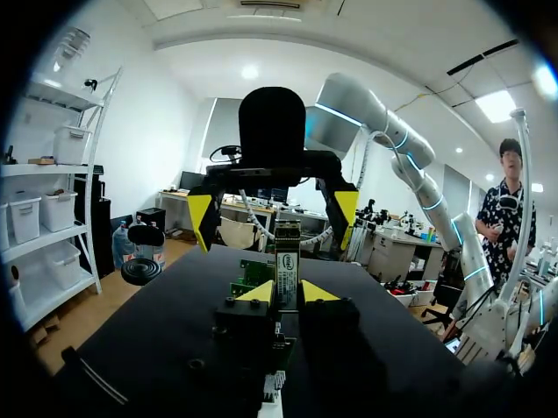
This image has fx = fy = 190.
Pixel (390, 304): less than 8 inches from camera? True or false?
false
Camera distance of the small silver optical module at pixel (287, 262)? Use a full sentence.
The range from the camera to the small silver optical module at pixel (287, 262) is 4.3 inches.
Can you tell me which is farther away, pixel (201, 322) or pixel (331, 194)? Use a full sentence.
From the camera's viewpoint, the farther of pixel (201, 322) and pixel (331, 194) is pixel (201, 322).
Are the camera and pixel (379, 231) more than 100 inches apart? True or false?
false
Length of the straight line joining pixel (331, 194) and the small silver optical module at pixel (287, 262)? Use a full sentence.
The distance separating pixel (331, 194) and the small silver optical module at pixel (287, 262) is roughly 2.7 inches.
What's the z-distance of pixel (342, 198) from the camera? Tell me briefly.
Pixel (342, 198) is at a depth of 5.4 inches.
